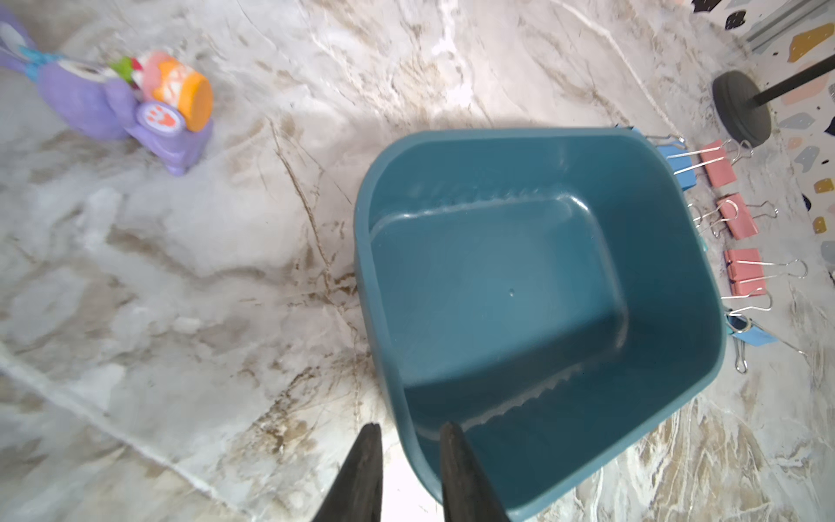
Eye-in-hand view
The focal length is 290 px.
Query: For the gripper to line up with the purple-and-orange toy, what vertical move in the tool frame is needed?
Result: 9 cm up
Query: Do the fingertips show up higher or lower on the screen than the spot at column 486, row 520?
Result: higher
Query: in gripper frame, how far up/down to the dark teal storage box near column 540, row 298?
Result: 3 cm down
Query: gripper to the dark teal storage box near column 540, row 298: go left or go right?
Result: right
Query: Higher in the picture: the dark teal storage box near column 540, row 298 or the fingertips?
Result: the dark teal storage box near column 540, row 298
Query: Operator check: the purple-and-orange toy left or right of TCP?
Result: left
